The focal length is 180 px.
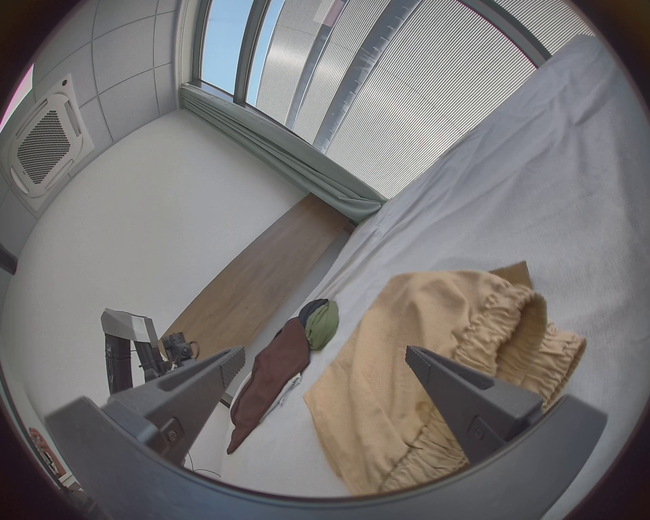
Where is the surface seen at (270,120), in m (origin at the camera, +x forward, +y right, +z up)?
(1.159, -0.436, 1.143)

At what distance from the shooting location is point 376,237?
673 millimetres

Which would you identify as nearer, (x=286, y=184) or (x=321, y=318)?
(x=321, y=318)

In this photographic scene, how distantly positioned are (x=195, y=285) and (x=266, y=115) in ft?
4.56

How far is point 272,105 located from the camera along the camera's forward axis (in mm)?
1082

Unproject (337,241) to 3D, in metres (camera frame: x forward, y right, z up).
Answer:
(1.297, 0.097, 0.143)

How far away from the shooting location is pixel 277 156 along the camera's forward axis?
47.35 inches

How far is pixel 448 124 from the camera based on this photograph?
25.68 inches

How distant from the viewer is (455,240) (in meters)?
0.24

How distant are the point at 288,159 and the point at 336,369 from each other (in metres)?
1.35

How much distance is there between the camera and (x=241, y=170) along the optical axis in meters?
1.26

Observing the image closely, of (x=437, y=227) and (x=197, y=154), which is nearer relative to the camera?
(x=437, y=227)

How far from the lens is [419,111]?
27.03 inches

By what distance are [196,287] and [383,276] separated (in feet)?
3.29

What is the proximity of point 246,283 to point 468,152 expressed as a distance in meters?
1.17

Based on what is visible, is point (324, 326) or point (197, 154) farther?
point (197, 154)

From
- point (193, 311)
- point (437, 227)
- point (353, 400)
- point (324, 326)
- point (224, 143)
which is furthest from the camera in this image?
point (224, 143)

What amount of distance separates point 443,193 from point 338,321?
0.44 m

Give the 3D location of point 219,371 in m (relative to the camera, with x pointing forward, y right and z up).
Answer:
(0.065, -0.048, -0.050)

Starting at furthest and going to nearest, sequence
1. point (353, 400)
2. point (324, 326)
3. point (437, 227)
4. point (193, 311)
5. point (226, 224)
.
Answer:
point (226, 224)
point (193, 311)
point (324, 326)
point (437, 227)
point (353, 400)

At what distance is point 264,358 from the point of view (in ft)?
1.53

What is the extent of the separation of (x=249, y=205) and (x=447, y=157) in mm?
1218

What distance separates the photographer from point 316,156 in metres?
1.11
